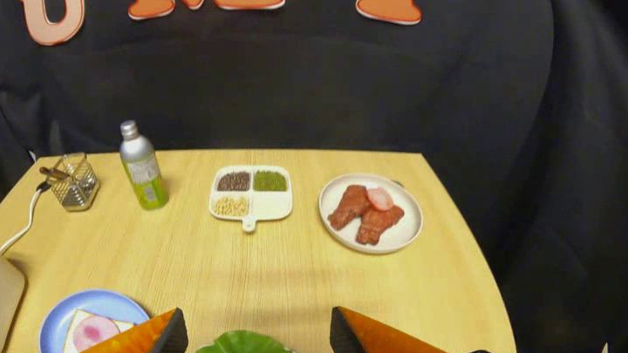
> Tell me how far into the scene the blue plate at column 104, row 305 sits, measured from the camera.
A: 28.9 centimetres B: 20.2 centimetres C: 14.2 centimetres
A
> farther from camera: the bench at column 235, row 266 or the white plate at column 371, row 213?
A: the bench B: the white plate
B
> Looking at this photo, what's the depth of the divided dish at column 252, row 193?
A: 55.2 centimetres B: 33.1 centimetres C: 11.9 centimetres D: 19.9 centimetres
A
